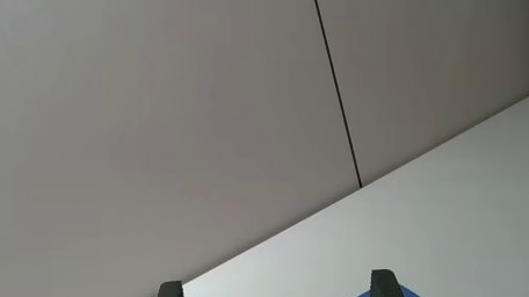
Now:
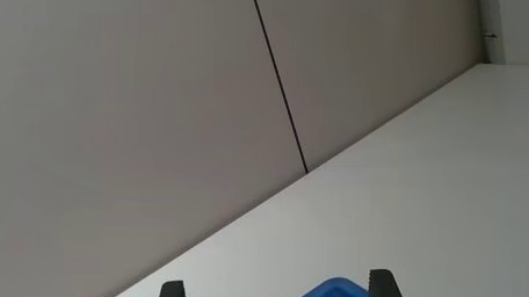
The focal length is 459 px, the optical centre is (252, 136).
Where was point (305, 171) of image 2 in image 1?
[359, 185]
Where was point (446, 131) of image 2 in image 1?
[505, 154]
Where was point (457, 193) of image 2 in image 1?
[515, 215]
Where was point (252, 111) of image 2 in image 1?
[310, 123]
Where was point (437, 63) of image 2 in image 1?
[500, 85]
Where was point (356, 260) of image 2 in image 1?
[407, 272]
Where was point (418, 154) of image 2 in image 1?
[475, 175]
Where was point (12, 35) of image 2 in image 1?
[99, 41]
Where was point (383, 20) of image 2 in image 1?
[445, 40]
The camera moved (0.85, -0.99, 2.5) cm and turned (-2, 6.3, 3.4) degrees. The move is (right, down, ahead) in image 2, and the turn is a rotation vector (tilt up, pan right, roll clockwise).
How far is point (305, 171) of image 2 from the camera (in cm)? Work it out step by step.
In image 1: (359, 185)
Lens distortion: small
Corrected for the turn = (359, 185) rotated by (2, -6.3, -3.4) degrees = (309, 163)
Disparity in y = 163 - 171 = -8 px, too small to triangulate
Depth by eye ≈ 64.2 cm
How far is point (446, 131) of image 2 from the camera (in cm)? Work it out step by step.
In image 1: (505, 154)
Lens distortion: small
Corrected for the turn = (505, 154) rotated by (2, -6.3, -3.4) degrees = (443, 125)
Disparity in y = 125 - 131 = -6 px, too small to triangulate
Depth by eye ≈ 63.3 cm
